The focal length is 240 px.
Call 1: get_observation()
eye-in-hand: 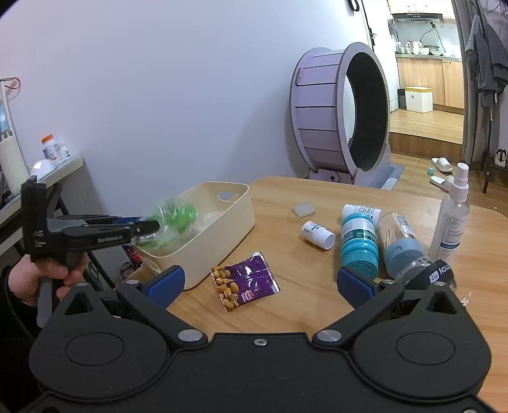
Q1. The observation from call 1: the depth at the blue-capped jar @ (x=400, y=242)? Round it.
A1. approximately 23 cm

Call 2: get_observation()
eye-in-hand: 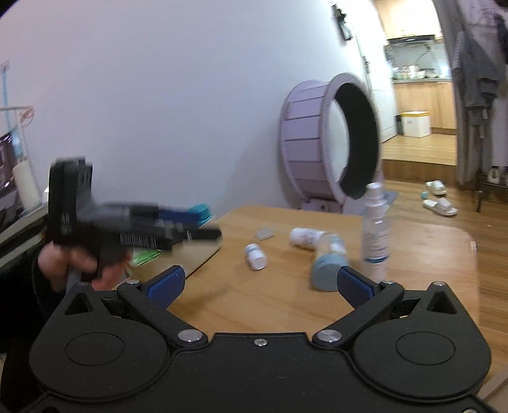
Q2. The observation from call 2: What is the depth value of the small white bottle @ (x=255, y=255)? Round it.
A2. approximately 38 cm

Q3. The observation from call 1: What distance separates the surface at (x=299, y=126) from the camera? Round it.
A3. approximately 114 cm

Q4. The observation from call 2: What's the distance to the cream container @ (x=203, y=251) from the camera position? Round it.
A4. approximately 44 cm

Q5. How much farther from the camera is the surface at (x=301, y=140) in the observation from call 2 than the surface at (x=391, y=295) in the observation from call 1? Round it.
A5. 107 cm

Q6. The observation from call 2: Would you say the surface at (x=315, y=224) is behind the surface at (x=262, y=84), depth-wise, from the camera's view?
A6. nope

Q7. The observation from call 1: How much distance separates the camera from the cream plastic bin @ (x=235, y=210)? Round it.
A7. approximately 35 cm

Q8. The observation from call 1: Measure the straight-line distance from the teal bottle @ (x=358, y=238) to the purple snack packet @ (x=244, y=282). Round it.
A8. approximately 15 cm

